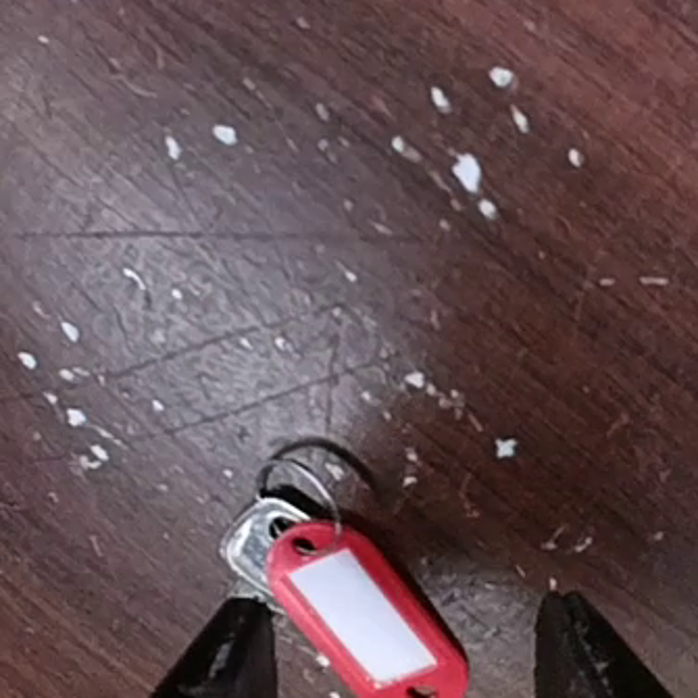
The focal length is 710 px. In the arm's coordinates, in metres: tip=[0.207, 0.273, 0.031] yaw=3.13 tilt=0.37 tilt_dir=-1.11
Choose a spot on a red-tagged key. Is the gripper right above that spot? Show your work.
Red-tagged key: pixel (386, 642)
Going straight down, the gripper lands at: (426, 554)
Gap right in the picture: about -0.008 m
Gap up in the picture: about -0.018 m
Picture right, in the arm's axes = (cos(yaw), sin(yaw)) = (cos(3.13), sin(3.13)) = (-1.000, 0.012)
Picture up, in the arm's axes = (-sin(yaw), cos(yaw)) = (-0.012, -1.000)
Move = gap right * picture right + gap up * picture up = -0.008 * (-1.000, 0.012) + (-0.018) * (-0.012, -1.000) = (0.008, 0.018) m
Goal = tip + move = (0.207, 0.273) + (0.008, 0.018) = (0.215, 0.291) m
Distance to move = sqrt(0.008^2 + 0.018^2) = 0.01970 m
Lined up (within 0.02 m)? 0.01970 < 0.02, so yes
